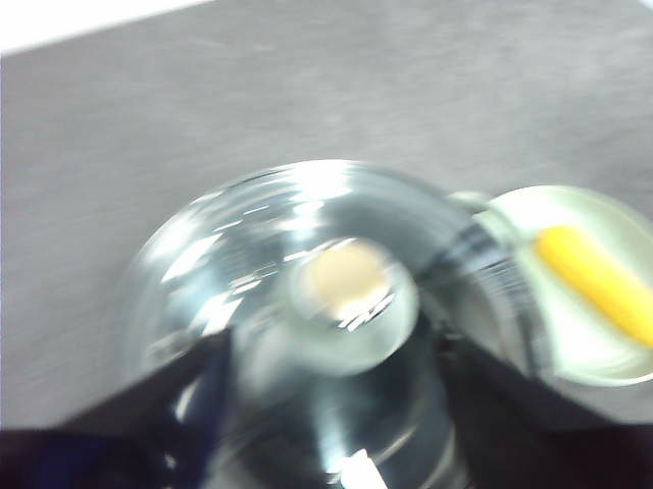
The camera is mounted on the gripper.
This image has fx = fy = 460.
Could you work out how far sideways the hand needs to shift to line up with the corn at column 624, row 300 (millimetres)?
252 right
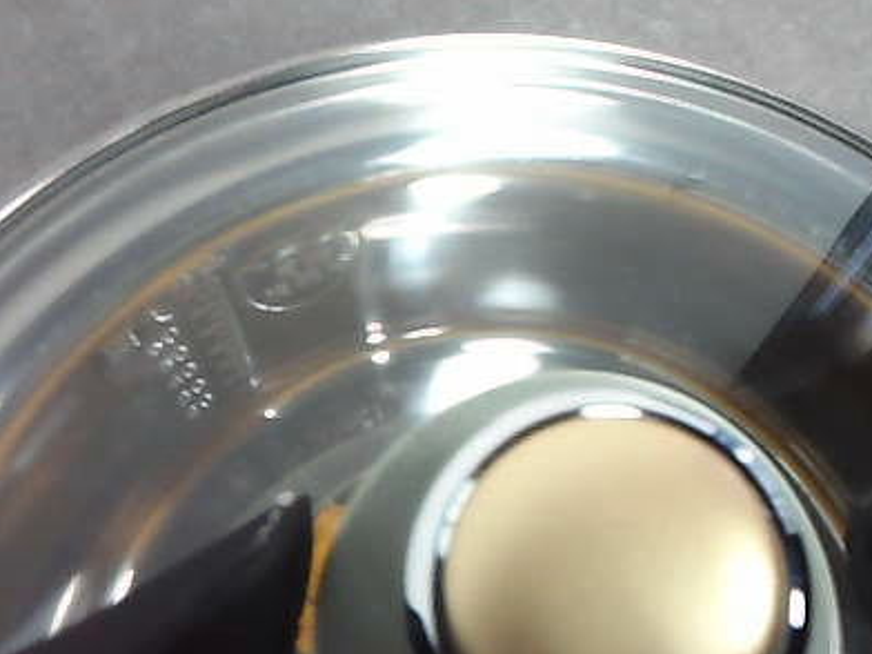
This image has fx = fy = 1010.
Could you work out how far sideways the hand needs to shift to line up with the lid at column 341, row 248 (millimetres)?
51 left
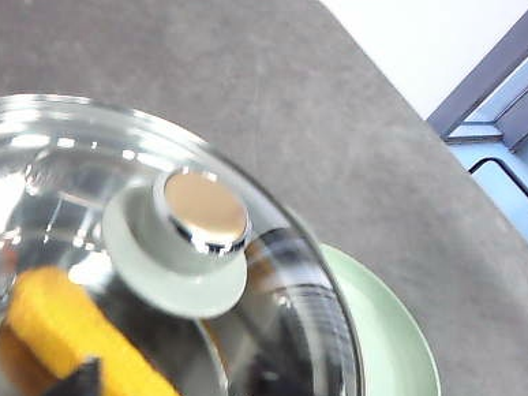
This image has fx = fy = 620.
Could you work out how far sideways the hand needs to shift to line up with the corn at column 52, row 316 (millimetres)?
65 left
